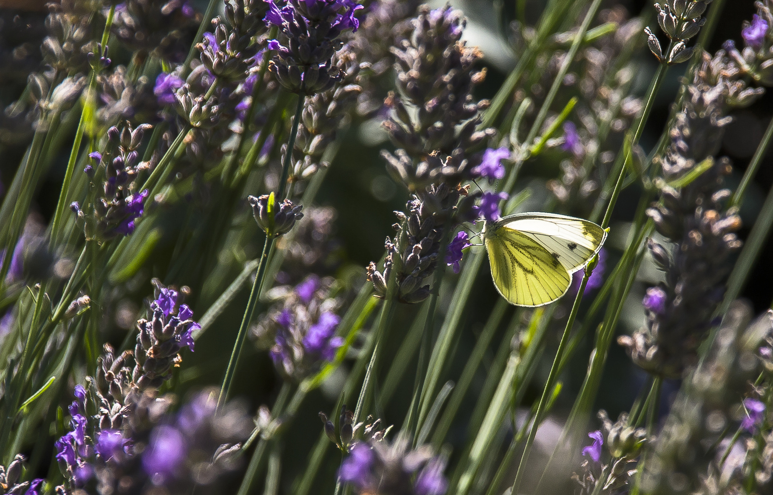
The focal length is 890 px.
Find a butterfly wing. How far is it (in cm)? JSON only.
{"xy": [560, 236], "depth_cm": 22.9}
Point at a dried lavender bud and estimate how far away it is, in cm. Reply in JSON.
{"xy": [690, 229], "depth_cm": 18.8}
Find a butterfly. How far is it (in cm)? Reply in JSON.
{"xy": [539, 254], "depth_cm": 24.2}
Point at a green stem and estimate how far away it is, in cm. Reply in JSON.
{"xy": [78, 137], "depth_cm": 17.0}
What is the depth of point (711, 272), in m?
0.186
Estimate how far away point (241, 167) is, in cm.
19.4
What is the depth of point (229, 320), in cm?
31.1
